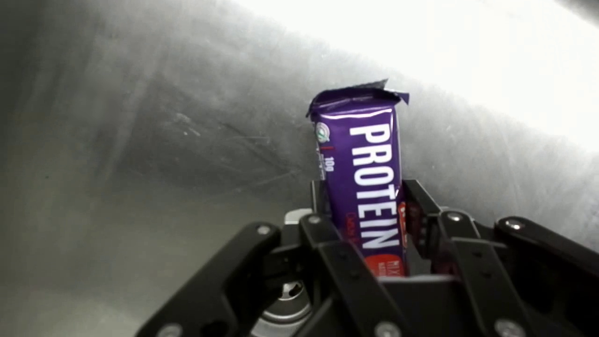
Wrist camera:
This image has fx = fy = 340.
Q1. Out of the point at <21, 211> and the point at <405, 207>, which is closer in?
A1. the point at <405, 207>

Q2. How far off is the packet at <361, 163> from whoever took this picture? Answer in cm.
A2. 14.8 cm

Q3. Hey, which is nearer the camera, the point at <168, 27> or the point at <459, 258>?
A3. the point at <459, 258>

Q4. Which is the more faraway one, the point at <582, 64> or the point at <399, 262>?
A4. the point at <582, 64>

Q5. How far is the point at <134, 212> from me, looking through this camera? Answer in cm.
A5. 21.5 cm

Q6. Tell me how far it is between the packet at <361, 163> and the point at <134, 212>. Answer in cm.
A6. 15.0 cm

